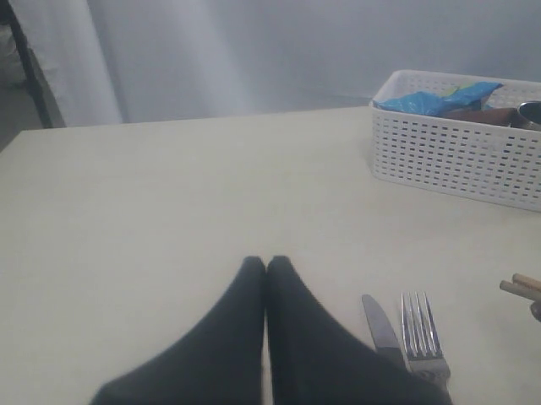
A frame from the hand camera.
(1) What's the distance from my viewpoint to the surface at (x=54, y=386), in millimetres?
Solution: 303 mm.
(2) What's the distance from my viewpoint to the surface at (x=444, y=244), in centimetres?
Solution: 40.0 cm.
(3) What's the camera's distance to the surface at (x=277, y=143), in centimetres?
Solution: 59.8 cm.
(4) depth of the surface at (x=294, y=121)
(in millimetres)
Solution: 659 mm.
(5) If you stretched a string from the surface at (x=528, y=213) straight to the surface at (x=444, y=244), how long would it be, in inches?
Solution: 4.2 in.
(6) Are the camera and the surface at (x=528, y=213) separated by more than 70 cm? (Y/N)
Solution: N.
